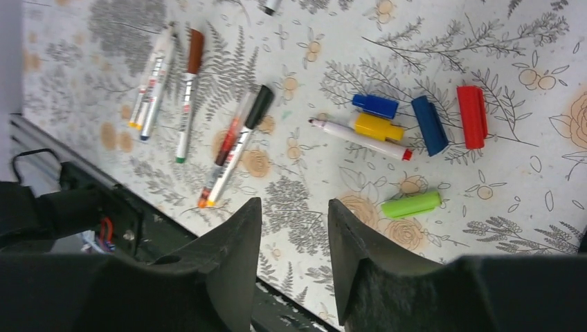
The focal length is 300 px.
Question: After a horizontal flip of this frame, like a selfie preview, where would the green cap at (x=398, y=209) appear: right or left?
[A] right
[B] left
Answer: B

Question: Along the camera's left-right direction, which way would the red cap at (x=471, y=103) have to move to get farther from the black cap at (x=266, y=96): right or left?
[A] right
[B] left
Answer: A

Question: Taking min over x of the image's centre point and the green cap at (x=398, y=209), which would be picked, the object or the centre?
[A] the object
[B] the centre
Answer: B

Question: If only the yellow cap at (x=369, y=126) can be moved, which way, right or left, should it go in the camera image to line up with the gripper?
[A] right
[B] left
Answer: B

